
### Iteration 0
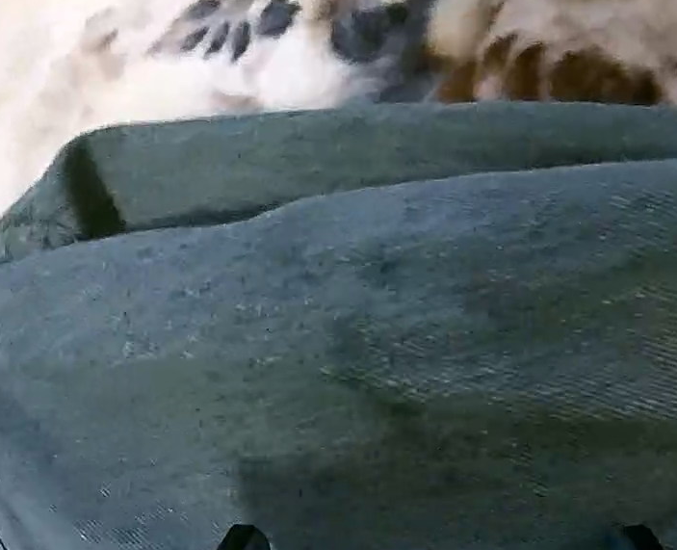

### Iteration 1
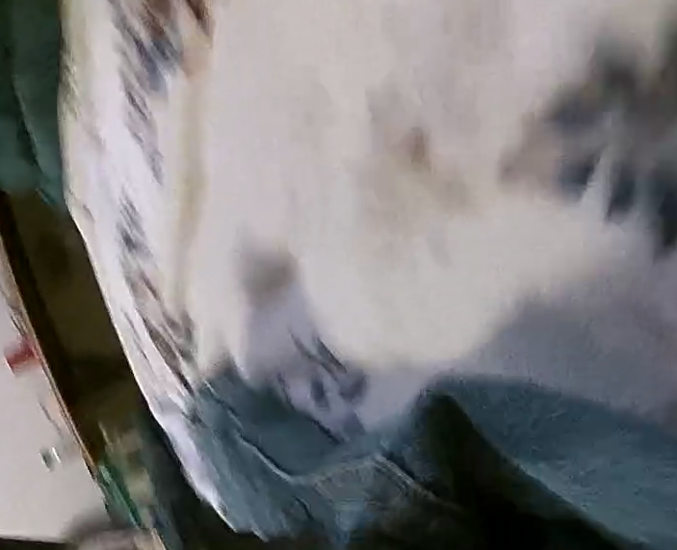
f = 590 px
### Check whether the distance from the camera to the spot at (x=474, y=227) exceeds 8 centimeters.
yes

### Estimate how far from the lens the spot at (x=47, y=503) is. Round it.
about 170 centimeters

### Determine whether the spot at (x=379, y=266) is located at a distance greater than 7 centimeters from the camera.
yes

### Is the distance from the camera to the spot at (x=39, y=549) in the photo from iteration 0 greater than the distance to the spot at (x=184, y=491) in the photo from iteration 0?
yes

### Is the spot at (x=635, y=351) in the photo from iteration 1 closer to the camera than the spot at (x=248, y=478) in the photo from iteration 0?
yes

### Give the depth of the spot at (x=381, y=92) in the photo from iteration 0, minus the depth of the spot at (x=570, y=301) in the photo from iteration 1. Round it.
4 centimeters

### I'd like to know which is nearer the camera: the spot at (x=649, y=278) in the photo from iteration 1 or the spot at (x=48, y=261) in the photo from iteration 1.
the spot at (x=649, y=278) in the photo from iteration 1

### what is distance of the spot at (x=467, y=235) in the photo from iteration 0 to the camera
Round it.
about 11 centimeters

